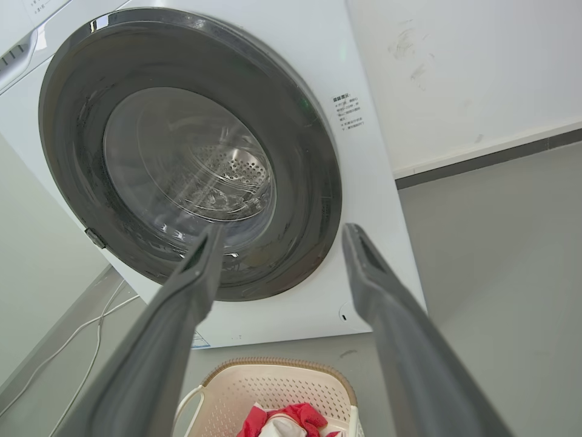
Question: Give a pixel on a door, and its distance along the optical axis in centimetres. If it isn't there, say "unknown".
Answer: (74,169), 48.3 centimeters

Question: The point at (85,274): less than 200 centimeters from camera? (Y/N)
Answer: Y

